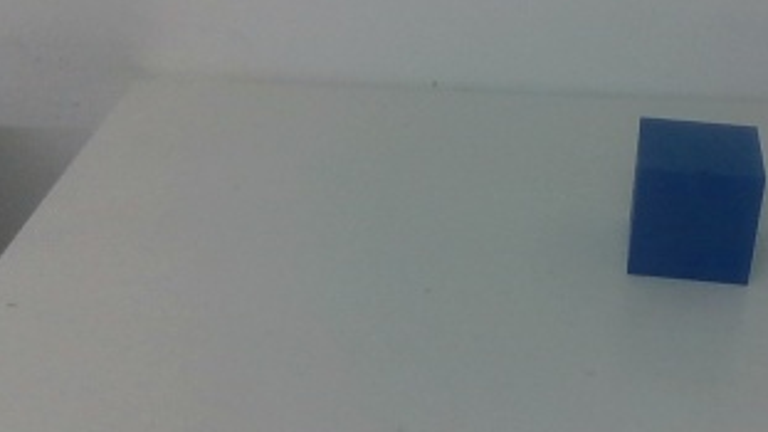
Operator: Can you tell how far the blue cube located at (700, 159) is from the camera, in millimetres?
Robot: approx. 447mm
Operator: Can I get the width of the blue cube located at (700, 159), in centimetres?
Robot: approx. 5.0cm
